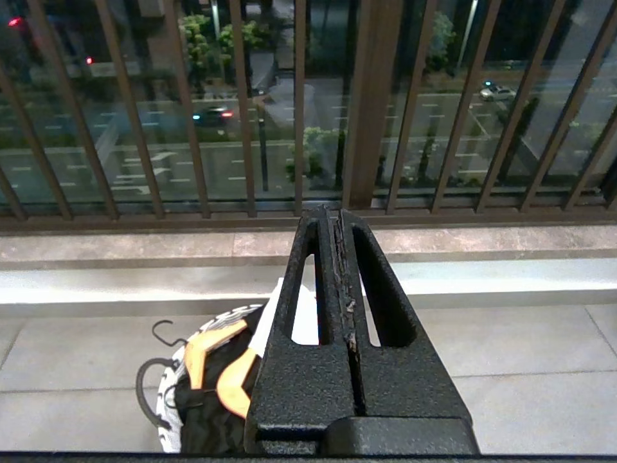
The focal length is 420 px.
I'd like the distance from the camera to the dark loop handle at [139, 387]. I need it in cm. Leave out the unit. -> 99.5
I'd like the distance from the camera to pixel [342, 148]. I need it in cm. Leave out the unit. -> 105.7
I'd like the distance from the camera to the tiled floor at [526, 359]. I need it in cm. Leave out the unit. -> 120.7
